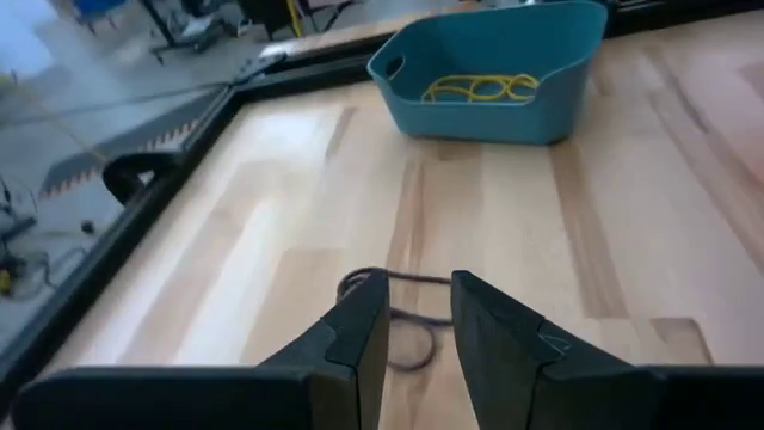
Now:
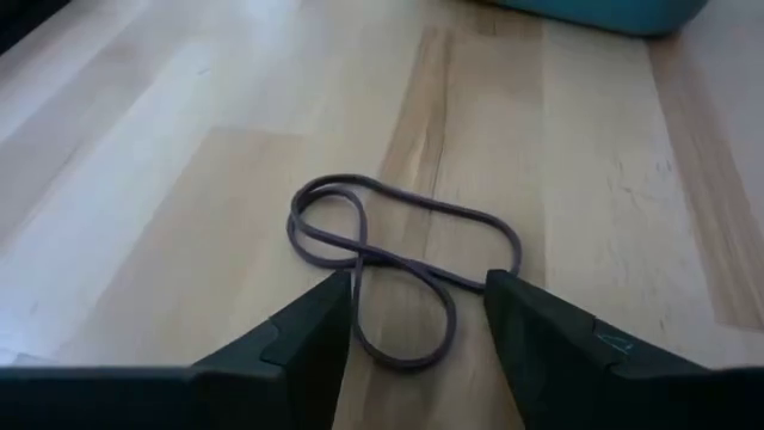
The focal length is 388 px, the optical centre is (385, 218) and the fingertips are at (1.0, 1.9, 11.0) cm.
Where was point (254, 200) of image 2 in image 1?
[316, 292]
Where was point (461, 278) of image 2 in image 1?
[438, 319]
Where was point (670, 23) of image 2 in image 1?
[559, 134]
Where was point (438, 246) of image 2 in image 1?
[424, 303]
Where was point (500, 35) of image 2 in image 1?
[454, 159]
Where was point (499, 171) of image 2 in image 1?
[457, 251]
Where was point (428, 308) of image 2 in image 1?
[420, 338]
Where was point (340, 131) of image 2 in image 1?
[361, 242]
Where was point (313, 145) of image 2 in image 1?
[347, 253]
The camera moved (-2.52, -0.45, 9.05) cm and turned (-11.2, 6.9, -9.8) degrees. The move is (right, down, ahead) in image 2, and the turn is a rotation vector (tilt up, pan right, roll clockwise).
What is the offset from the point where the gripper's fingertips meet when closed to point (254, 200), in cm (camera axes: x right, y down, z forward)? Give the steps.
In image 1: (316, 292)
Lens distortion: small
Without the rotation = (316, 292) rotated by (11.2, -6.9, 9.8) degrees = (263, 200)
Parallax in x = 263 - 254 = 9 px, too small to triangulate
Estimated depth ≈ 13.5 cm
Right of the camera = (x - centre x) · depth / focal length = (254 - 385) · 13.5 / 388 = -4.6 cm
Down from the camera = (y - centre y) · depth / focal length = (200 - 218) · 13.5 / 388 = -0.6 cm
From the fingertips = (right, down, depth) - fingertips = (-4.6, -0.6, 13.5) - (1.0, 1.9, 11.0) = (-5.6, -2.5, 2.5) cm
Is that point where the fingertips would close? no
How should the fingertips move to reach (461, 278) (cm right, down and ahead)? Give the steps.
In image 1: (438, 319)
Lens distortion: small
Without the rotation = (438, 319) rotated by (11.2, -6.9, 9.8) degrees = (379, 244)
Parallax in x = 379 - 461 = -82 px
Pixels from centre = 379 - 385 = -6 px
Depth = (focal length · move right - pixels from centre · move ahead) / parallax = (388 · (-2.52) - (-6) · 9.05) / (-82) = (-977.76 - (-54.3)) / (-82) = -923.46 / (-82) = 11.3 cm
Right of the camera = (x - centre x) · depth / focal length = (461 - 385) · 11.3 / 388 = 2.2 cm
Down from the camera = (y - centre y) · depth / focal length = (278 - 218) · 11.3 / 388 = 1.7 cm
From the fingertips = (right, down, depth) - fingertips = (2.2, 1.7, 11.3) - (1.0, 1.9, 11.0) = (1.2, -0.2, 0.3) cm
Is that point where the fingertips would close? yes
